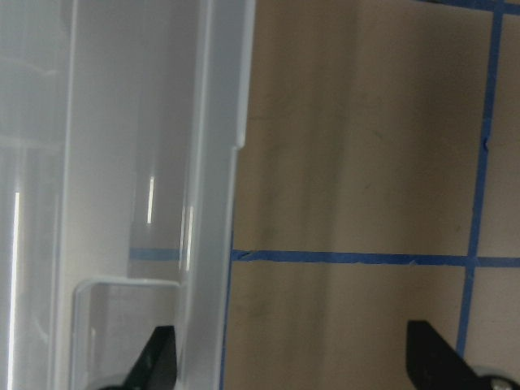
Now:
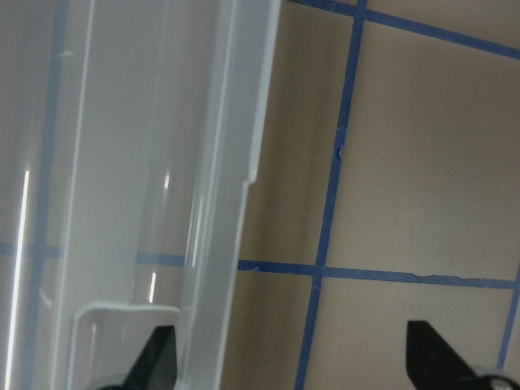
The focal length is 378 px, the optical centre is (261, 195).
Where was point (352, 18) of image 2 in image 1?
[491, 12]
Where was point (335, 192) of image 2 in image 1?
[483, 183]
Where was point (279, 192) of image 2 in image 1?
[431, 186]
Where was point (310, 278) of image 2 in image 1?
[463, 268]
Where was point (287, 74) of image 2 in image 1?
[433, 72]
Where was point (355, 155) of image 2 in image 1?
[501, 145]
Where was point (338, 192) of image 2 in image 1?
[486, 183]
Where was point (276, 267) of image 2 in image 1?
[431, 260]
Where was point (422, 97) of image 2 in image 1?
out of view
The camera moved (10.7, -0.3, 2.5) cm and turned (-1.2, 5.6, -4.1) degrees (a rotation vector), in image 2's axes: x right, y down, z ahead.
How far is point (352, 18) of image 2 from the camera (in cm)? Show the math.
In image 1: (491, 12)
Lens distortion: small
Corrected for the turn = (491, 12) rotated by (1.2, -5.6, 4.1) degrees = (457, 27)
Disparity in x = 457 - 352 = 105 px
Pixels from centre = 457 - 261 = 196 px
Depth = (focal length * move right - pixels from centre * move ahead) / disparity = (378 * 10.7 - 196 * 2.5) / 105 = (4044.6 - 490) / 105 = 3554.6 / 105 = 33.9 cm
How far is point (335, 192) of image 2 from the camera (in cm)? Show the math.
In image 1: (483, 183)
Lens distortion: small
Corrected for the turn = (483, 183) rotated by (1.2, -5.6, 4.1) degrees = (437, 190)
Disparity in x = 437 - 335 = 102 px
Pixels from centre = 437 - 261 = 176 px
Depth = (focal length * move right - pixels from centre * move ahead) / disparity = (378 * 10.7 - 176 * 2.5) / 102 = (4044.6 - 440) / 102 = 3604.6 / 102 = 35.3 cm
